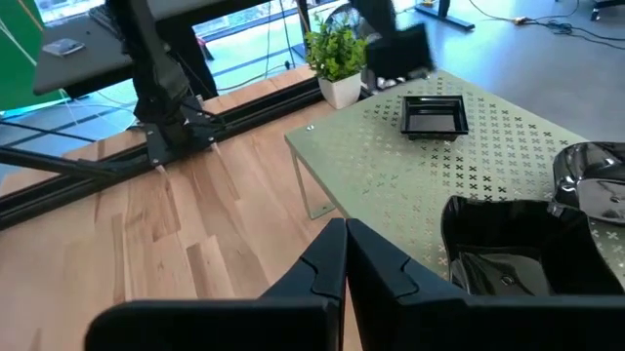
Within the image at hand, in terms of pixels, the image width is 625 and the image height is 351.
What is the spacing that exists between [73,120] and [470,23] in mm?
3446

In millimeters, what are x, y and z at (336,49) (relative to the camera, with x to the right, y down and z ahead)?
(32, -229, 567)

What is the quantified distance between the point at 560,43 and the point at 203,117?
9.354ft

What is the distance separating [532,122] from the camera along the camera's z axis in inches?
12.57

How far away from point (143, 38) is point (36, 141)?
9.104ft

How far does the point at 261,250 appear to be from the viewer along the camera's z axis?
0.440 meters

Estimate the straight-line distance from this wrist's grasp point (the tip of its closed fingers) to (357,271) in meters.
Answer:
0.027

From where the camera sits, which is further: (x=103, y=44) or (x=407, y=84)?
(x=103, y=44)

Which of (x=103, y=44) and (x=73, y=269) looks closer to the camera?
(x=73, y=269)

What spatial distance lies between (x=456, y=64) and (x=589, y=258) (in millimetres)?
2522

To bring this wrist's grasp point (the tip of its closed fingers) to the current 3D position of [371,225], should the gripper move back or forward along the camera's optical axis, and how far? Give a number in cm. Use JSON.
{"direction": "forward", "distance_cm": 15.5}

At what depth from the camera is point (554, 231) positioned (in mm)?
209

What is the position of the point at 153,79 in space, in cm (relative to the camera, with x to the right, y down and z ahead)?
(-25.9, -15.3, 49.4)

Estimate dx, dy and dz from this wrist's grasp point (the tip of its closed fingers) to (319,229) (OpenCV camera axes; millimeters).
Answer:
(-9, 56, 341)

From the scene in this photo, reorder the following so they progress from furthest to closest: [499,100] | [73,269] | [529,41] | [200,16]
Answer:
[529,41] > [200,16] > [73,269] > [499,100]

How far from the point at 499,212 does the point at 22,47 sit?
10.627 ft

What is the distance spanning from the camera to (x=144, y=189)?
1.847ft

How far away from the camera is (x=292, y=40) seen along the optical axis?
2.992 meters

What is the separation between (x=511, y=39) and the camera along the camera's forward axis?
254.0cm

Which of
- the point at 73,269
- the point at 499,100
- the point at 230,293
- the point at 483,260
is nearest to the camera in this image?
the point at 483,260

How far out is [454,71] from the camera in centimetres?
231.2

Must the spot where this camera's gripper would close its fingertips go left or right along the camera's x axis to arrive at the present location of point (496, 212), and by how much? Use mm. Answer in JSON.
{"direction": "right", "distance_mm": 113}

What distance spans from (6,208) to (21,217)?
41mm

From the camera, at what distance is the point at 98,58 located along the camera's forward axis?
883 mm

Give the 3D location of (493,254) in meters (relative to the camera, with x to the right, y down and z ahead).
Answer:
(0.125, 0.056, 0.226)

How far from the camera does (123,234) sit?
0.495 m
